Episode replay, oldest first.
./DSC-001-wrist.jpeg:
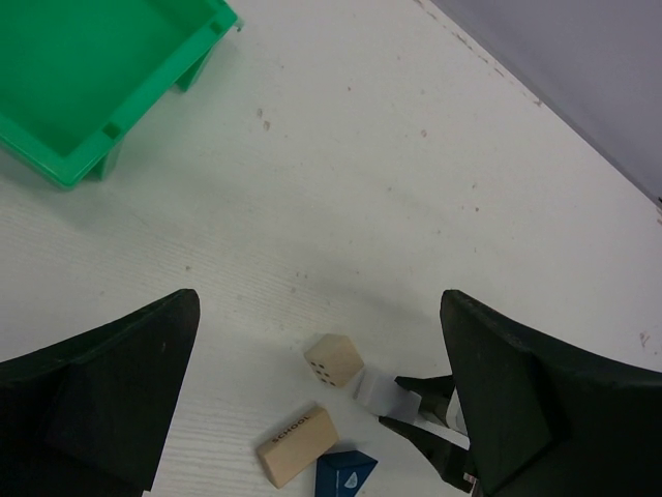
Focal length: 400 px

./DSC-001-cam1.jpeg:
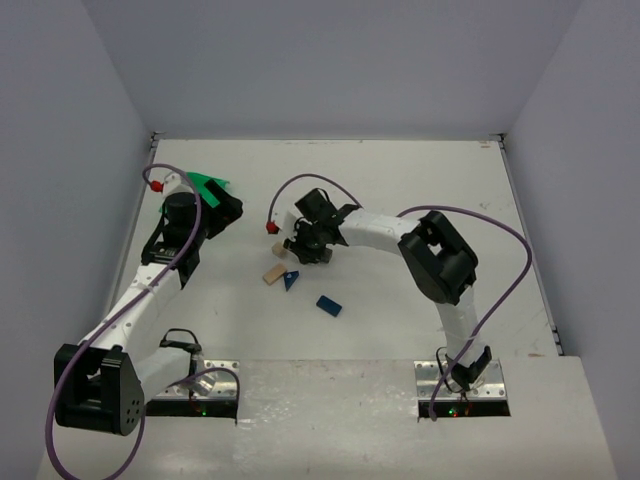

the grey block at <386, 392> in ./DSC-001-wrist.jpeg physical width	33 mm
